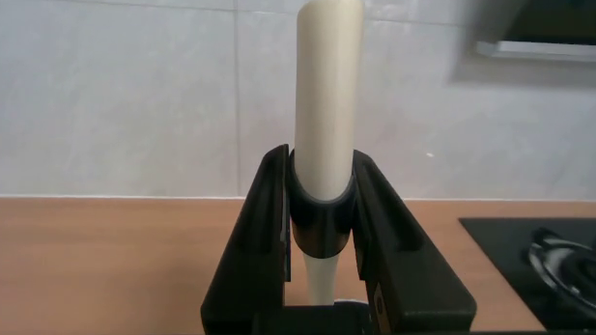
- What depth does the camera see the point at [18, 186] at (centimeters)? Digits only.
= 67.8
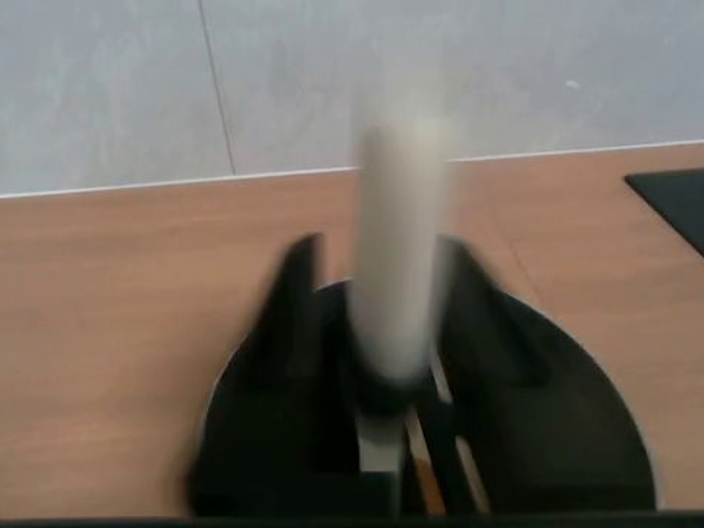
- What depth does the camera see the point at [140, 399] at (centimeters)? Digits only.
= 37.3
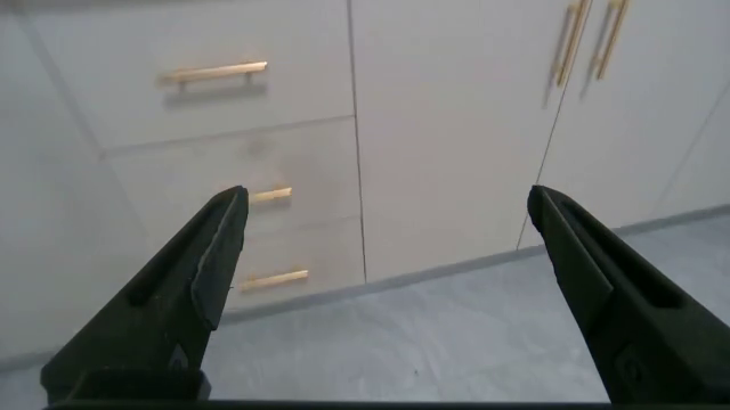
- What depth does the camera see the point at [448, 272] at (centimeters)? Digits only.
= 102.5
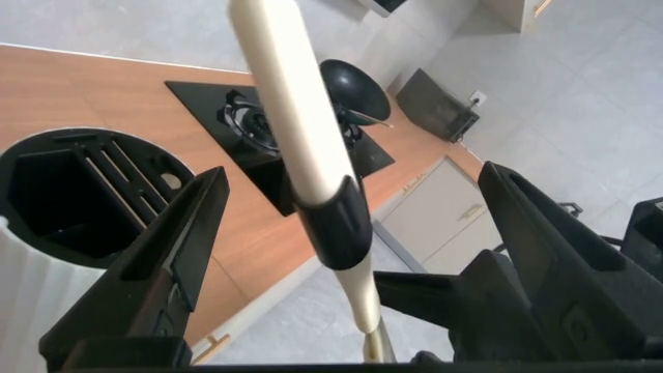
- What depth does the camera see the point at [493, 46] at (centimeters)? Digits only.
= 184.5
